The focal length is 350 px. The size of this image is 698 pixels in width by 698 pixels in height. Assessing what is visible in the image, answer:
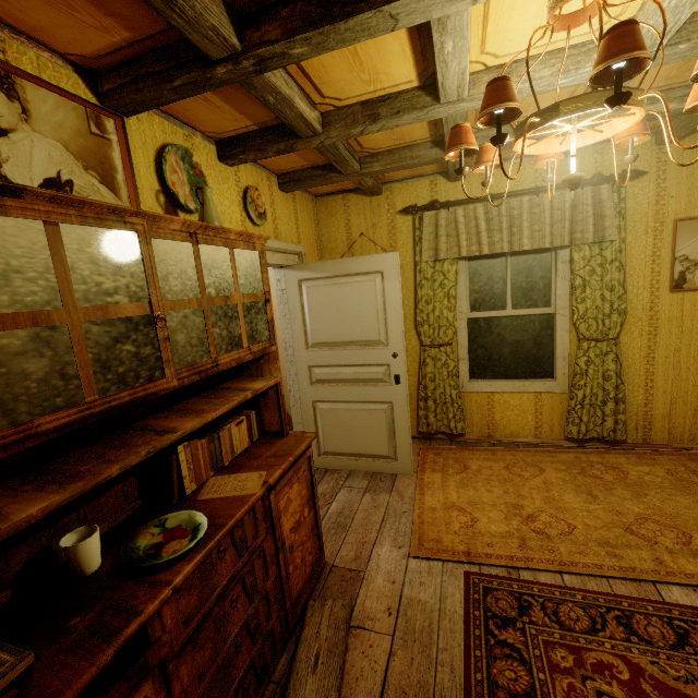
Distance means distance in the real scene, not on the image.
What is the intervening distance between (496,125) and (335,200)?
9.39 ft

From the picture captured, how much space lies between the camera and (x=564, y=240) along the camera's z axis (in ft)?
10.4

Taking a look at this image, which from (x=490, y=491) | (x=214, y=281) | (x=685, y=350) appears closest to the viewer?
(x=214, y=281)

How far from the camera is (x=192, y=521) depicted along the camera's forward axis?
1.43m

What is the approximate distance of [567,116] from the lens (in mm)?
1312

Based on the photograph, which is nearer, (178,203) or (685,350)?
(178,203)

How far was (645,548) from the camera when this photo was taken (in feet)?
7.46

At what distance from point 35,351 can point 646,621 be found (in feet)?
9.54

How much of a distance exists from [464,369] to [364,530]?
79.1 inches

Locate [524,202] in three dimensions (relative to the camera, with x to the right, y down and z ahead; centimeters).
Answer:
(163, -136, 325)

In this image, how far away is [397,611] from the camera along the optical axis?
2.02 m

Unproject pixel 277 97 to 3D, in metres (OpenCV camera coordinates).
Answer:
(-0.35, -1.24, 1.72)

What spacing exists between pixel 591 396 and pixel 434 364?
1.53 metres

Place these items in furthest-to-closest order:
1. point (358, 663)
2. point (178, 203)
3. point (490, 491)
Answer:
point (490, 491) → point (178, 203) → point (358, 663)

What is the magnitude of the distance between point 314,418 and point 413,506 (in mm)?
1264

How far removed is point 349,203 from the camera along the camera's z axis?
390 cm

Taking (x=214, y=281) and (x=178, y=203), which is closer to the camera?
(x=214, y=281)

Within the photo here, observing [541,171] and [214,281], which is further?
[541,171]

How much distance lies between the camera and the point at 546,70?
5.80ft

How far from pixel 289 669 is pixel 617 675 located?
5.06 feet

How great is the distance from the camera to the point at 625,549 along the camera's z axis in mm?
2281

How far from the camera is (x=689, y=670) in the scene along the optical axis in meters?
1.59

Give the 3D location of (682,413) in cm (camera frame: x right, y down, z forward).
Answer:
(318, 62, 333)
